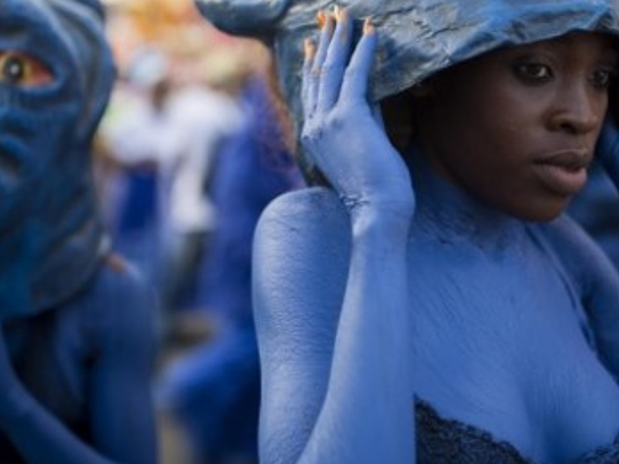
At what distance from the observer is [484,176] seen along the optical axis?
1.57 m

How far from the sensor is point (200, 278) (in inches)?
367

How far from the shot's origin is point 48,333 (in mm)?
2198

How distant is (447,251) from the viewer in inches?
63.1

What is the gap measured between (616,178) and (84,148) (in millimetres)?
1052

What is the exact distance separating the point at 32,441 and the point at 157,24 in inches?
613

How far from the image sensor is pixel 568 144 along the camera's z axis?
4.99 feet

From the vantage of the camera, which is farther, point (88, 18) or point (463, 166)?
point (88, 18)

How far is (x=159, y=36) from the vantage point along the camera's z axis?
54.5 ft

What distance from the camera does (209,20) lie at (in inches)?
68.8

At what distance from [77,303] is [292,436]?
3.10 feet

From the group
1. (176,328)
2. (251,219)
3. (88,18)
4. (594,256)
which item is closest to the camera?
(594,256)

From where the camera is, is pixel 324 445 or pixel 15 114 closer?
pixel 324 445

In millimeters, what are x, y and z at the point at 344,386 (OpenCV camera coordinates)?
(40, 177, 1314)

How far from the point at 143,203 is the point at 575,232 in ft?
20.8

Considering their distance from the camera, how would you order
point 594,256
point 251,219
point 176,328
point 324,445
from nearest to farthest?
1. point 324,445
2. point 594,256
3. point 251,219
4. point 176,328

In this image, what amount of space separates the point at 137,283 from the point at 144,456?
1.14 ft

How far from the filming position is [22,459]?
7.07ft

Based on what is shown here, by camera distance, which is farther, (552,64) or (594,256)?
(594,256)

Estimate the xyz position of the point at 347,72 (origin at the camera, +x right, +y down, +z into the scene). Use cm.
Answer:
(5, -20, 143)

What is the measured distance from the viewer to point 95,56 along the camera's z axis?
7.36 ft

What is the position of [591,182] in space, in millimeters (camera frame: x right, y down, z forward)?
(1085, -191, 4348)

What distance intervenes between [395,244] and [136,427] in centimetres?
100
